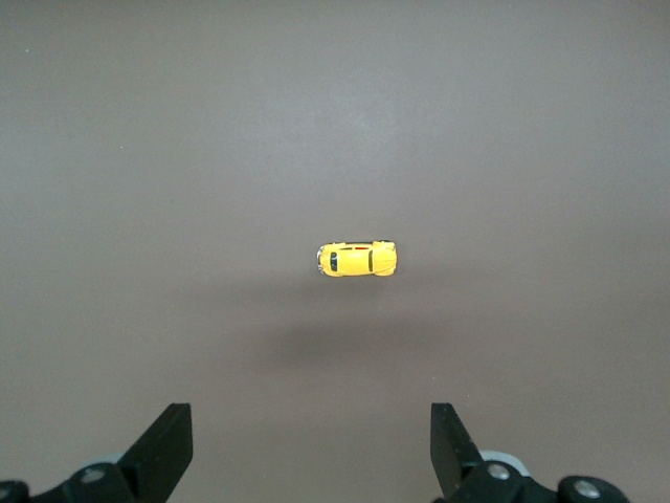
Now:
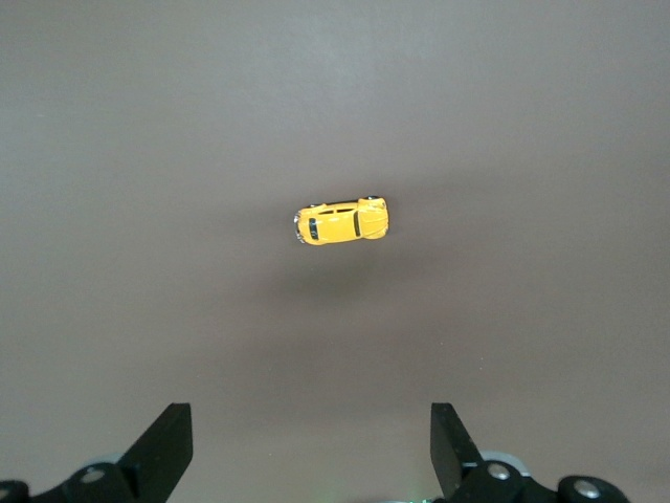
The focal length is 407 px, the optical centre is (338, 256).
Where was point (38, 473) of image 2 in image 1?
[36, 476]
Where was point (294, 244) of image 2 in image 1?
[314, 274]
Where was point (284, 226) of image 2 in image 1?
[306, 258]
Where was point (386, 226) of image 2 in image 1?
[394, 266]
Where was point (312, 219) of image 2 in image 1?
[333, 253]
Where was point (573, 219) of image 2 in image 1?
[551, 276]
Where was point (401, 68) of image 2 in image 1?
[417, 141]
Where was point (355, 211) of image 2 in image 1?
[370, 250]
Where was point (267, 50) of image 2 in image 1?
[312, 116]
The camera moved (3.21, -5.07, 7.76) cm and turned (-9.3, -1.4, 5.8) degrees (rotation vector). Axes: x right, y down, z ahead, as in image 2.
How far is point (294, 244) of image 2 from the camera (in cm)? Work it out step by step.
Match in image 1: (314, 274)
Lens distortion: small
With the camera's turn undone = (314, 274) rotated by (9.3, 1.4, -5.8) degrees = (322, 210)
Disparity in y = 210 - 244 = -34 px
Pixels from centre = 210 - 256 = -46 px
Depth = (focal length * move down - pixels from centre * move ahead) / disparity = (407 * (-5.07) - (-46) * 7.76) / (-34) = (-2063.49 - (-356.96)) / (-34) = -1706.53 / (-34) = 50.2 cm
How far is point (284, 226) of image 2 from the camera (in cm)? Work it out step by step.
Match in image 1: (306, 258)
Lens distortion: small
With the camera's turn undone = (306, 258) rotated by (9.3, 1.4, -5.8) degrees = (313, 194)
Disparity in y = 194 - 226 = -32 px
Pixels from centre = 194 - 256 = -62 px
Depth = (focal length * move down - pixels from centre * move ahead) / disparity = (407 * (-5.07) - (-62) * 7.76) / (-32) = (-2063.49 - (-481.12)) / (-32) = -1582.37 / (-32) = 49.4 cm
